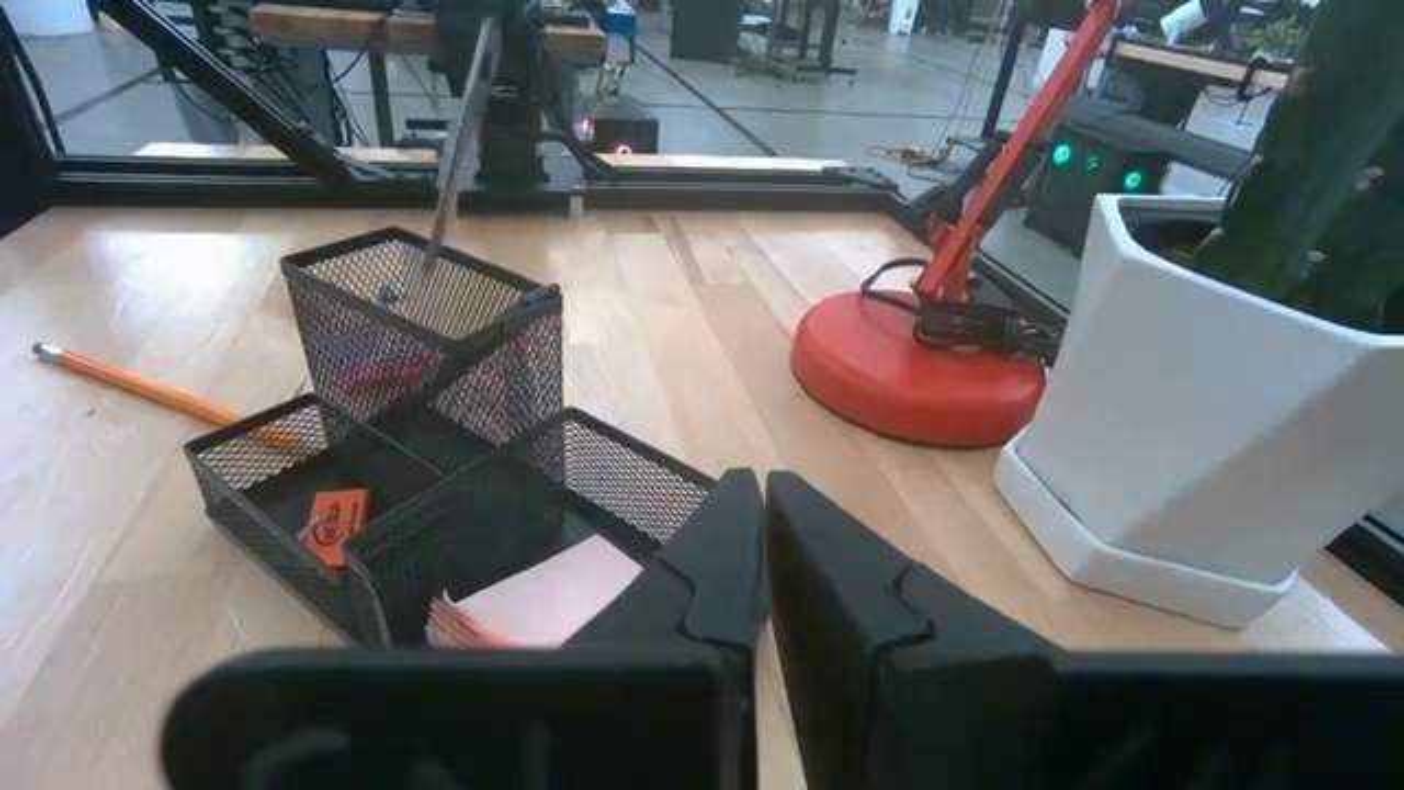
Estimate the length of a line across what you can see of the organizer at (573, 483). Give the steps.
Physical size: about 11.5 cm
Opposite edges: (351, 579), (674, 459)
Apparent size = sqrt((674 - 351)^2 + (579 - 459)^2) = 345 px
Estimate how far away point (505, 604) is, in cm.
25.2
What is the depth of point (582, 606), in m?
0.256
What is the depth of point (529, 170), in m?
0.635
